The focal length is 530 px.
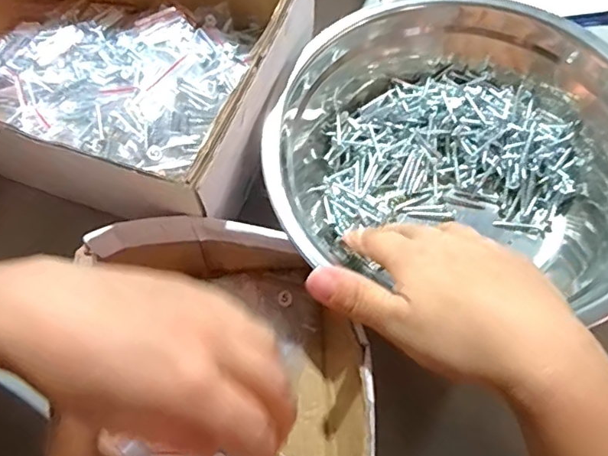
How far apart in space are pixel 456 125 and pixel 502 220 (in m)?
0.078

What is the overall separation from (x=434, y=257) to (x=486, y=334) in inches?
1.93

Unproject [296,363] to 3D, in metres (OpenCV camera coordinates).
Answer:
(-0.005, 0.088, 0.348)

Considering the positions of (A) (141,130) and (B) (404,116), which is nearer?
(A) (141,130)

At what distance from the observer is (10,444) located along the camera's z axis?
0.340m

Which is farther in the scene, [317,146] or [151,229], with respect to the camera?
[317,146]

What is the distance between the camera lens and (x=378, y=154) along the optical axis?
1.314ft

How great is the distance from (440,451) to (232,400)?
0.171 metres

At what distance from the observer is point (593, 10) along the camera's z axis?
0.461m

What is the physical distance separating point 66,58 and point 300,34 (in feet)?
0.653

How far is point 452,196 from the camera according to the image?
39.9 centimetres

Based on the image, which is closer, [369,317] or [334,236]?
[369,317]

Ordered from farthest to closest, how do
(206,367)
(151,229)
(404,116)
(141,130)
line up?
(404,116) → (141,130) → (151,229) → (206,367)

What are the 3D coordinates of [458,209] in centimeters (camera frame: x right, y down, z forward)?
(11.3, -1.4, 39.5)

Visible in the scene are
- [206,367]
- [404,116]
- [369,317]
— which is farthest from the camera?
[404,116]

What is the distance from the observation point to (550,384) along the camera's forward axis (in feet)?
0.759

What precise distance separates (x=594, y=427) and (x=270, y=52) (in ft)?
0.855

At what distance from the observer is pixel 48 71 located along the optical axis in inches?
16.53

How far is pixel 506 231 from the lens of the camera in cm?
39.1

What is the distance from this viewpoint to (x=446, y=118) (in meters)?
0.398

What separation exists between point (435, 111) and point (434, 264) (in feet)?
0.553

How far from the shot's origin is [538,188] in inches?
15.34

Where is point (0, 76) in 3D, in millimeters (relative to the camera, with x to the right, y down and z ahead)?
(-259, -129, 433)
